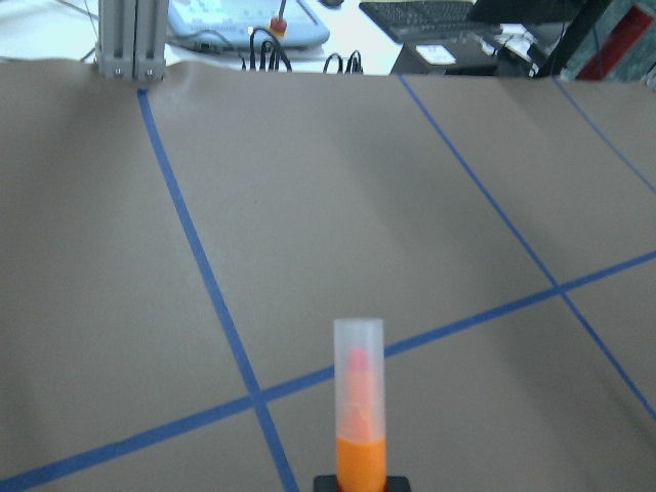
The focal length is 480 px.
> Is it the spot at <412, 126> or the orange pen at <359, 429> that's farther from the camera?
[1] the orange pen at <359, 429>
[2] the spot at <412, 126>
[2]
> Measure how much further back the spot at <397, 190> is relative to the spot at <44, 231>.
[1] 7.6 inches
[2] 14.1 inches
[1]
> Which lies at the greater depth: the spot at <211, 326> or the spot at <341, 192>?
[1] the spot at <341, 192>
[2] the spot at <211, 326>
[1]
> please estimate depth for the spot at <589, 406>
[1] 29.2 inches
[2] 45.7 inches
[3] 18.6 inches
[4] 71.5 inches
[3]
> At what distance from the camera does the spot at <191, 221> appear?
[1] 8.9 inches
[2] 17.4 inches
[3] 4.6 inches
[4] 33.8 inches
[2]
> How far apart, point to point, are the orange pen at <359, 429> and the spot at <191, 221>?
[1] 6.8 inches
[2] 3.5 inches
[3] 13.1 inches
[3]
